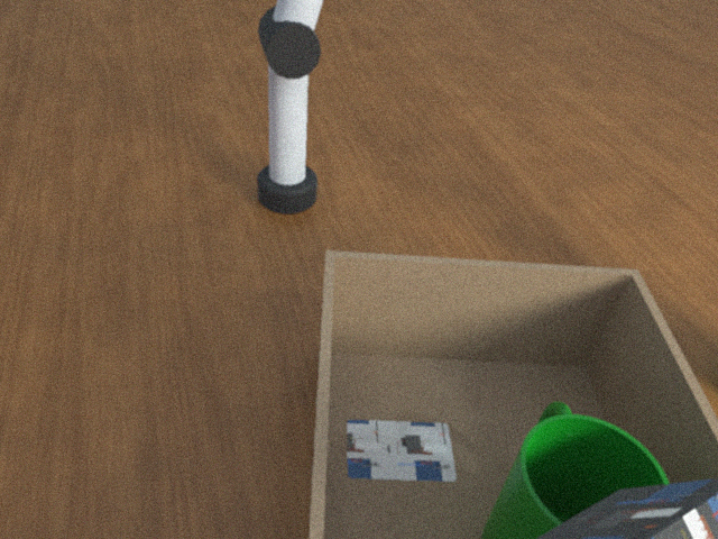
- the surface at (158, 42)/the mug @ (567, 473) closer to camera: The mug @ (567, 473).
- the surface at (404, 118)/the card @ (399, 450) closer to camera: The card @ (399, 450).
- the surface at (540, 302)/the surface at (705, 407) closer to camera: The surface at (705, 407).
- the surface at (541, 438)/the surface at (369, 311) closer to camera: The surface at (541, 438).
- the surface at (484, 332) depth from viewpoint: 55.3 cm.
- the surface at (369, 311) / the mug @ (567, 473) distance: 20.1 cm.
